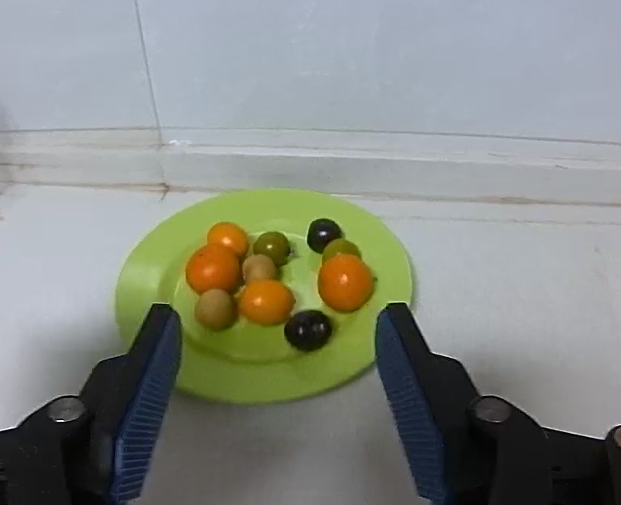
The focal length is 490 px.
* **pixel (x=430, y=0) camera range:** 353mm.
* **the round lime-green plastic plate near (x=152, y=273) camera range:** 376mm.
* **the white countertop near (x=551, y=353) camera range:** 320mm.
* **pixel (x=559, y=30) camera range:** 352mm.
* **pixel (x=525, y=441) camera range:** 72mm.
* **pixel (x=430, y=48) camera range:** 381mm.
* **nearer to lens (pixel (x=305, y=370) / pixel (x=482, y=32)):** Pixel (x=305, y=370).
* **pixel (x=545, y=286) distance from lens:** 369mm.
